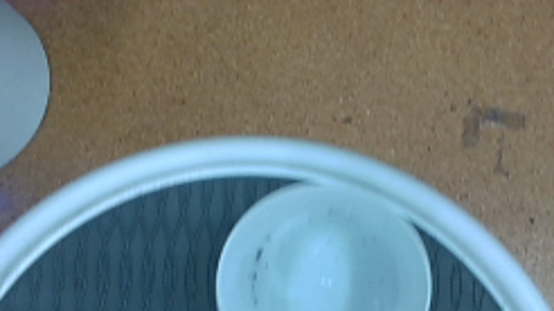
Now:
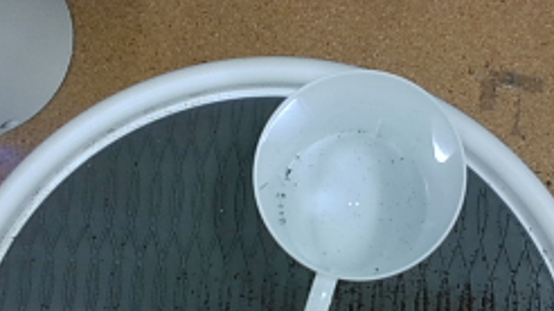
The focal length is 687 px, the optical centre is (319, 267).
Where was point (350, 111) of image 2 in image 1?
[318, 198]
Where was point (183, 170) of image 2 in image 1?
[155, 246]
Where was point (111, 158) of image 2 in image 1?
[82, 236]
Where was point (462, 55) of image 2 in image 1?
[445, 92]
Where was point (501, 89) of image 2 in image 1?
[483, 125]
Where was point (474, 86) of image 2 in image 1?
[456, 123]
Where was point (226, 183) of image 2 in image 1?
[198, 259]
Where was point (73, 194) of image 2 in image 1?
[44, 273]
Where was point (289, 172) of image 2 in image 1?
[260, 254]
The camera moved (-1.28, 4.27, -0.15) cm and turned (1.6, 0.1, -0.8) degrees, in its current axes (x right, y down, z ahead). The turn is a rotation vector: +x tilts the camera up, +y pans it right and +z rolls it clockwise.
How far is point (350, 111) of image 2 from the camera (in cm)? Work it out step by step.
In image 1: (318, 198)
Lens distortion: small
With the camera's turn undone = (318, 198) rotated by (-1.6, -0.1, 0.8) degrees = (318, 217)
Parallax in y = 217 - 111 = 106 px
Pixels from centre = 217 - 267 = -50 px
Depth = (focal length × move down - pixels from centre × move ahead) / parallax = (687 × 4.27 - (-50) × (-0.15)) / 106 = (2933.49 - 7.5) / 106 = 2925.99 / 106 = 27.6 cm
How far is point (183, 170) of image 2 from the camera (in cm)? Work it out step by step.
In image 1: (155, 246)
Lens distortion: small
With the camera's turn undone = (155, 246) rotated by (-1.6, -0.1, 0.8) degrees = (154, 263)
Parallax in y = 263 - 170 = 93 px
Pixels from centre = 263 - 267 = -4 px
Depth = (focal length × move down - pixels from centre × move ahead) / parallax = (687 × 4.27 - (-4) × (-0.15)) / 93 = (2933.49 - 0.6) / 93 = 2932.89 / 93 = 31.5 cm
